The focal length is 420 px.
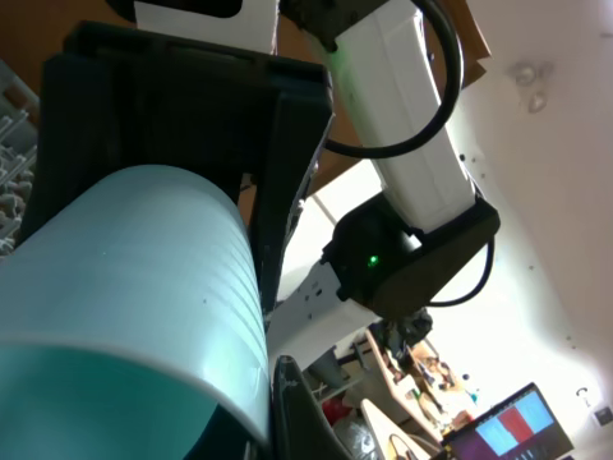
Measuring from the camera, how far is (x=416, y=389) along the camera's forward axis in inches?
134.87

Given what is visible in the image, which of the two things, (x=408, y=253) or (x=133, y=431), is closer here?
(x=133, y=431)

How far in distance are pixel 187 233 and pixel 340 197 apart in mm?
2951

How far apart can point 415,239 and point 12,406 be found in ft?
0.998

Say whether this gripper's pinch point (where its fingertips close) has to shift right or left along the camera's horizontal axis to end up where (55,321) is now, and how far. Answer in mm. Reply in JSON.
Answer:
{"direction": "left", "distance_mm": 27}

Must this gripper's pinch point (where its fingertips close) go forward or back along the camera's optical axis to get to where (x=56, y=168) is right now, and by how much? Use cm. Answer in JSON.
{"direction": "forward", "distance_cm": 2.4}

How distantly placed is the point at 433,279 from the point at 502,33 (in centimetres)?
284.6

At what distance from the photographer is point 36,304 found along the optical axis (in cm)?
6.0

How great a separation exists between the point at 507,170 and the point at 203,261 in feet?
11.030

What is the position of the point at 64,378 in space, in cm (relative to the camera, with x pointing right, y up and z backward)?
(-6.4, -3.9, -10.3)

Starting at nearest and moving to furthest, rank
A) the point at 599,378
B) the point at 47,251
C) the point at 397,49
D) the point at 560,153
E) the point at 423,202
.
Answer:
1. the point at 47,251
2. the point at 397,49
3. the point at 423,202
4. the point at 560,153
5. the point at 599,378

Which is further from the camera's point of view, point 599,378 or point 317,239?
point 599,378

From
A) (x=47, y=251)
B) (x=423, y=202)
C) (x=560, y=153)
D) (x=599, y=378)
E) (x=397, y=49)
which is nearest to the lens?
(x=47, y=251)

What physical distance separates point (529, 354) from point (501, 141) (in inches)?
79.38

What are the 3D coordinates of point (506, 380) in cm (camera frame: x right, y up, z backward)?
(182.8, -138.2, -395.5)

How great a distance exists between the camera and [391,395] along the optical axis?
300.0 cm

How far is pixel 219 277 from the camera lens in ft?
0.286

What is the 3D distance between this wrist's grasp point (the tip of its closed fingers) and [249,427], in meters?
0.033

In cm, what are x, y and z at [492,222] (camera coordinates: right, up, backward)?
(14.5, 0.6, -33.9)

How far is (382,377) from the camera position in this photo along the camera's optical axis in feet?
10.188

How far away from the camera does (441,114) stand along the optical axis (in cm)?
28.4

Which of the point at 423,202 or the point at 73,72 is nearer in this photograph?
the point at 73,72

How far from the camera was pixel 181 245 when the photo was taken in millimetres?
88

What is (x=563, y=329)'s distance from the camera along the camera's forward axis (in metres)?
3.708

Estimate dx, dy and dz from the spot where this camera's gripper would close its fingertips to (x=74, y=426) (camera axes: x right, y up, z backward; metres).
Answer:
(-0.052, -0.018, -0.009)

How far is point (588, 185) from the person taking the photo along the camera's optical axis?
316.1 centimetres

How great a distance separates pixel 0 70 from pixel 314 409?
0.768 metres
